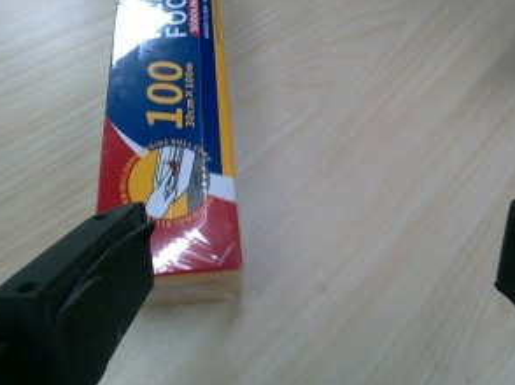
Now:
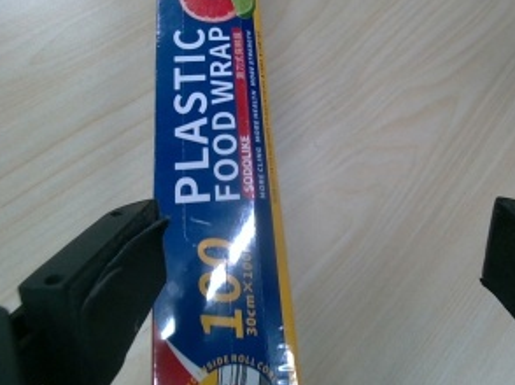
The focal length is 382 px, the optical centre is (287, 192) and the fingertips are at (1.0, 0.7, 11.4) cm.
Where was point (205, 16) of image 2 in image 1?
out of view
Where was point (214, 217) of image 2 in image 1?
[164, 47]
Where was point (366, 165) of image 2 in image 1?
[319, 67]
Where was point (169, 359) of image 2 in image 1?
[114, 141]
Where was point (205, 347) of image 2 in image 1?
[149, 133]
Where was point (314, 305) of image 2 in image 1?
[266, 170]
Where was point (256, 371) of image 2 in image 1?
[192, 152]
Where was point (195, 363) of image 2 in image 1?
[138, 143]
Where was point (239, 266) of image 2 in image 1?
[182, 79]
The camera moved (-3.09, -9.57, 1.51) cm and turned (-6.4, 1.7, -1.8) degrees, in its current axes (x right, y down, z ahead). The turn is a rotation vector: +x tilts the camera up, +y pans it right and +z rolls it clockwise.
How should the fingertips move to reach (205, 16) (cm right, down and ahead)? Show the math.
Match in image 1: out of view, so can't triangulate
Depth ≈ 17.8 cm
Right of the camera = (x − centre x) × depth ÷ focal length = (205 − 287) × 17.8 ÷ 382 = -3.8 cm
Down from the camera = (y − centre y) × depth ÷ focal length = (16 − 192) × 17.8 ÷ 382 = -8.2 cm
Offset = (right, down, depth) − fingertips = (-3.8, -8.2, 17.8) − (1.0, 0.7, 11.4) = (-4.8, -8.9, 6.4) cm
Between the fingers? no
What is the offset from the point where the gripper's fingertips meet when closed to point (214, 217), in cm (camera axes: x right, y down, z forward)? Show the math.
Match in image 1: (164, 47)
Lens distortion: small
With the camera's turn undone = (164, 47) rotated by (6.4, -1.7, 1.8) degrees = (150, -10)
Parallax in y = -10 − 217 = -227 px
Pixels from centre = -10 − 192 = -202 px
Depth = (focal length × move down − pixels from centre × move ahead) ÷ parallax = (382 × (-9.57) − (-202) × 1.51) ÷ (-227) = (-3655.74 − (-305.02)) ÷ (-227) = -3350.72 ÷ (-227) = 14.8 cm
Right of the camera = (x − centre x) × depth ÷ focal length = (214 − 287) × 14.8 ÷ 382 = -2.8 cm
Down from the camera = (y − centre y) × depth ÷ focal length = (217 − 192) × 14.8 ÷ 382 = 1.0 cm
Offset = (right, down, depth) − fingertips = (-2.8, 1.0, 14.8) − (1.0, 0.7, 11.4) = (-3.8, 0.3, 3.4) cm
Between the fingers? no
